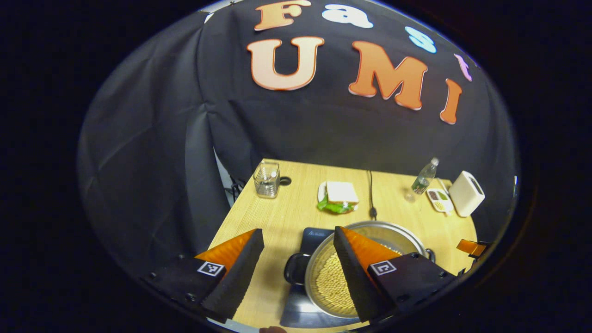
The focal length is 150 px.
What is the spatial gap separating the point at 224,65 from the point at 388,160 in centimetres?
91.3

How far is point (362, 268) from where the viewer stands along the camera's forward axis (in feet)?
0.222

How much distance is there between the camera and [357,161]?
0.639m

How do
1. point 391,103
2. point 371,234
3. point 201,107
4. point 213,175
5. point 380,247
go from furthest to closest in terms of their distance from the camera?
point 213,175 > point 201,107 > point 391,103 > point 371,234 > point 380,247

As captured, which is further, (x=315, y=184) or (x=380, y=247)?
(x=315, y=184)

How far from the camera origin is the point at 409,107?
422mm

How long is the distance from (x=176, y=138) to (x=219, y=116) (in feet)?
0.835

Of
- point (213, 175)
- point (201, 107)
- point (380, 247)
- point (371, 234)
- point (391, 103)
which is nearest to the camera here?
point (380, 247)

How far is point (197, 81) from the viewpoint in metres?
0.450

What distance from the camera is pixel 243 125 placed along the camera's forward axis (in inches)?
26.73

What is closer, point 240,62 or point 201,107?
point 240,62

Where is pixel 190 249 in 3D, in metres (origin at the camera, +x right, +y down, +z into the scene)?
(-0.556, 0.477, 0.518)

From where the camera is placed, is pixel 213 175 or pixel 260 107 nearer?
pixel 260 107

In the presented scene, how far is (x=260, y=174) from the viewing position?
0.402 metres

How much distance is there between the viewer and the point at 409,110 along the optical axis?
1.409 ft

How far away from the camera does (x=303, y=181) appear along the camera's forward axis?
0.524 meters

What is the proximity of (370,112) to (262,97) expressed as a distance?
1.490 feet

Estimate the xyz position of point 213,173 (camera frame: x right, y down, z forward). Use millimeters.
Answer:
(-427, 25, 681)

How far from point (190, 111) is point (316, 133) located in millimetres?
579

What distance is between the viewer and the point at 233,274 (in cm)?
6.2

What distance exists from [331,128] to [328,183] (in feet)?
0.907

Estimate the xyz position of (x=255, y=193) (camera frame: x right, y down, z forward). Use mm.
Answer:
(-131, 88, 448)

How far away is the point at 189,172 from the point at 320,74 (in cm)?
71.6
